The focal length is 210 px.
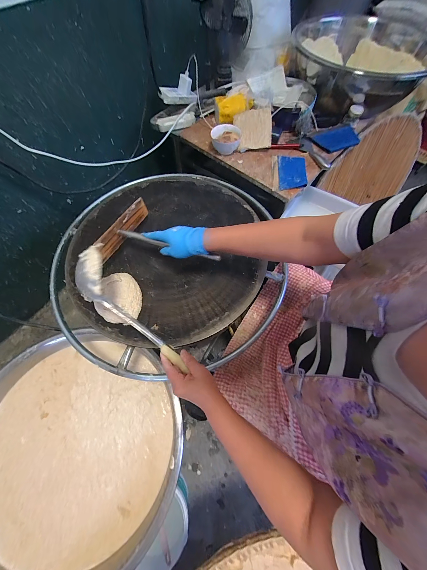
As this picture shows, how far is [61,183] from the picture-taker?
880mm

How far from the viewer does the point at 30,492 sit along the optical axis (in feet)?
1.778

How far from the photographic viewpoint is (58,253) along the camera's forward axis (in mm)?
652

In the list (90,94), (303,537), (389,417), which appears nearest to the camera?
(389,417)

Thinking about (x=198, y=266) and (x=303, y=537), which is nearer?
(x=303, y=537)

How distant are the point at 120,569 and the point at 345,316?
0.711 metres

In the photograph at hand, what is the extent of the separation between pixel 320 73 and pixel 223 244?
94.4 cm

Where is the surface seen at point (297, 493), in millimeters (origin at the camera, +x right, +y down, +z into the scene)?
(116, 287, 285)

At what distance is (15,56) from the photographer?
0.617 meters

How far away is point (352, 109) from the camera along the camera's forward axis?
0.817 m

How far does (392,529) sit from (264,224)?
40.7 cm

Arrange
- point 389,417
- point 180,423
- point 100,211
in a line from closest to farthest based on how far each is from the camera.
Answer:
point 389,417 → point 180,423 → point 100,211

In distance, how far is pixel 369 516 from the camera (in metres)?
0.180

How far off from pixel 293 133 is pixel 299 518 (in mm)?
1120

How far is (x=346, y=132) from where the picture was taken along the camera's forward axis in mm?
844

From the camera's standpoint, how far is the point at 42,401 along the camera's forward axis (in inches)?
24.82

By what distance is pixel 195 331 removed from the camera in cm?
51.1

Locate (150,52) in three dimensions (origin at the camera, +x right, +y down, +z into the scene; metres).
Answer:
(-0.273, -1.004, 0.895)

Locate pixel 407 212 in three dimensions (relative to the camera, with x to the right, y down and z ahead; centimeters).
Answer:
(21.9, -8.2, 23.3)

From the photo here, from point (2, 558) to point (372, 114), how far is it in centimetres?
183.1

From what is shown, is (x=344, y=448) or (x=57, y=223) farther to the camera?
(x=57, y=223)

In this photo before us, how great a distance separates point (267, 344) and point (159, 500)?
46.1cm

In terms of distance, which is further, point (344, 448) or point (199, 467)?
point (199, 467)
